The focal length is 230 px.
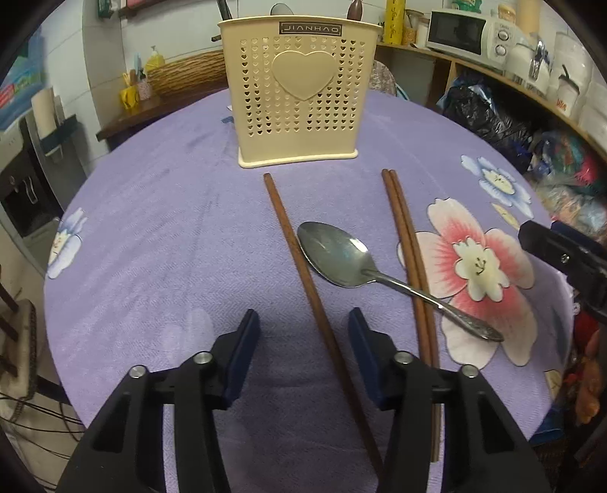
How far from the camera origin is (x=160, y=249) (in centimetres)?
15.5

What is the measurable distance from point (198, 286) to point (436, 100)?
1261 millimetres

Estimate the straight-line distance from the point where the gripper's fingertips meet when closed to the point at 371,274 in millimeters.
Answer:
49

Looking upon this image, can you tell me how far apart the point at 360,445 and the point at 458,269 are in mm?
140

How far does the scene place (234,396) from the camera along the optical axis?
6.5cm

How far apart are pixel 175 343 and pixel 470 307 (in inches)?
7.63

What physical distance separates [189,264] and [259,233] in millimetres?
55

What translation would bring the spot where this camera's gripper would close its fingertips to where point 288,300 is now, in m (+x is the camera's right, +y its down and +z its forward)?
(-0.009, -0.008, 0.004)

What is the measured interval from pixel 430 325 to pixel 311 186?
0.151m

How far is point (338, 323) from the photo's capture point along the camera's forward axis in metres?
0.127

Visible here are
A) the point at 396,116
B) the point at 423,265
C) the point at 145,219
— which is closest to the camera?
the point at 423,265

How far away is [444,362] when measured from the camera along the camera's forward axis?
10.9cm

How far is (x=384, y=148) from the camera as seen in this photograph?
0.262 meters

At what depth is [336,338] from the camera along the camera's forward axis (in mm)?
121

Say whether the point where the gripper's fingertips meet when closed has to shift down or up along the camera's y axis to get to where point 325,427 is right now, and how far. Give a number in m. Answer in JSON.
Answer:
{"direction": "down", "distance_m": 0.050}

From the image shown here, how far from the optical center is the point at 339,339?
0.121 m

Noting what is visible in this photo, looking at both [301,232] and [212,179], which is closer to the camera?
[301,232]

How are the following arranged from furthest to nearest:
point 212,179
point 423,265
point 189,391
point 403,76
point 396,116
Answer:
point 403,76 > point 396,116 > point 212,179 > point 423,265 > point 189,391

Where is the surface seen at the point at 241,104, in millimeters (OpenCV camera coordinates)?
(-55, -132, 170)

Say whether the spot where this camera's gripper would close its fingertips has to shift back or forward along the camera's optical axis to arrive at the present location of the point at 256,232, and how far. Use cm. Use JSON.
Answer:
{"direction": "forward", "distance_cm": 3.7}

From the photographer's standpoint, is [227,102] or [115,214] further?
[227,102]

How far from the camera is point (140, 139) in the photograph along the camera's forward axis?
12.04 inches

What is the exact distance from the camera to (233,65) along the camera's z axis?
136 millimetres

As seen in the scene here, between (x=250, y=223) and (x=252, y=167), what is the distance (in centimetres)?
8.2

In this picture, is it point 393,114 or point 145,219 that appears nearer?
point 145,219

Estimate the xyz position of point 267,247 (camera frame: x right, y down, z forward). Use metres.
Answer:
(-0.026, -0.005, 0.159)

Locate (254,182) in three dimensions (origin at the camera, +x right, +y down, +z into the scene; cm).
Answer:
(-4.7, -6.8, 20.7)
